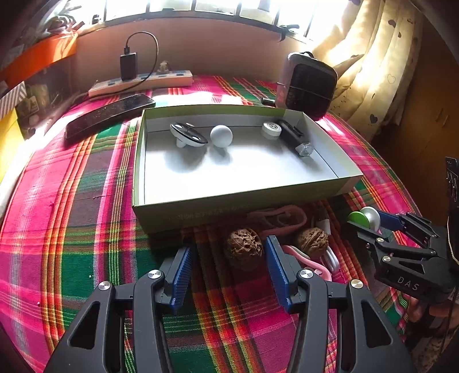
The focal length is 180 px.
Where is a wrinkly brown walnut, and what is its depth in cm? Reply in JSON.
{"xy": [243, 250], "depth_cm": 10.8}
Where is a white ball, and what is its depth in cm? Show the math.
Location: (220, 134)
Opposite edges: (211, 141), (231, 131)
Size in pixels = √((231 - 211)² + (141 - 131)²) = 22 px
Real size ≈ 2.5 cm
Depth = focal length × real size / size in pixels = 180 × 2.5 / 22 = 20.5 cm
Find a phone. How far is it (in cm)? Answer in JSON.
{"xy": [93, 122], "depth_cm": 19.2}
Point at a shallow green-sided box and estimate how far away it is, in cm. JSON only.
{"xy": [188, 185], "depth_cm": 16.0}
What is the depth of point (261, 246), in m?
0.115
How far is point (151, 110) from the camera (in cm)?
18.1
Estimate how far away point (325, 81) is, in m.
0.247
